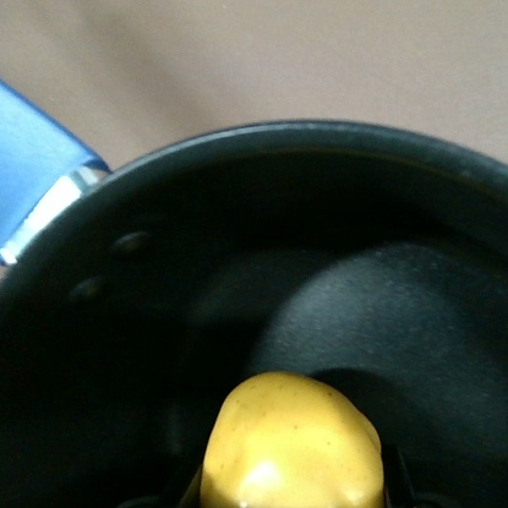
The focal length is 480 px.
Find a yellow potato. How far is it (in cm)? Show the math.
Pixel: (291, 480)
Opposite edges: (202, 479), (382, 479)
Size in the image = 382 − 202 = 180 px
Physical size ≈ 4.8 cm
Distance = focal length × physical size / size in the image = 480 × 4.8 / 180 = 12.8 cm
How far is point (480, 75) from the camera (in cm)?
15.3
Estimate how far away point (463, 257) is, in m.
0.153
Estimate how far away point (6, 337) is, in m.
0.105
